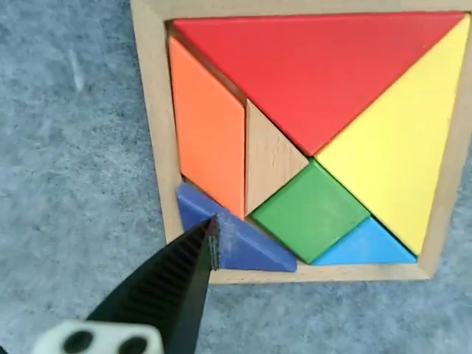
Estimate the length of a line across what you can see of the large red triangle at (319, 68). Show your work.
Real size: about 4.5 cm
Opposite edges: (318, 16), (321, 147)
Size in the image = sqrt((321 - 318)^2 + (147 - 16)^2) = 131 px
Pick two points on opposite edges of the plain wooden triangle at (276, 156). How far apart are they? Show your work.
Real size: about 2.3 cm
Opposite edges: (245, 156), (304, 156)
Size in the image = 304 - 245 = 59 px
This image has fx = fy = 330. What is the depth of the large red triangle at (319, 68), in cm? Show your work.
Depth = focal length * real size / size in the image = 330 * 4.5 / 131 = 11.3 cm
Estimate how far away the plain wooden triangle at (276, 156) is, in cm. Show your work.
Depth = focal length * real size / size in the image = 330 * 2.3 / 59 = 12.9 cm
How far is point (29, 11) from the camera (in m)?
0.117
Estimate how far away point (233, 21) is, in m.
0.112
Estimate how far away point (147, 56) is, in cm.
11.7
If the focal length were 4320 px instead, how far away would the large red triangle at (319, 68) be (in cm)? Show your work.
Depth = focal length * real size / size in the image = 4320 * 4.5 / 131 = 148.4 cm
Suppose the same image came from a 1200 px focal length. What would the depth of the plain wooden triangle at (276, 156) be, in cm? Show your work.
Depth = focal length * real size / size in the image = 1200 * 2.3 / 59 = 46.8 cm
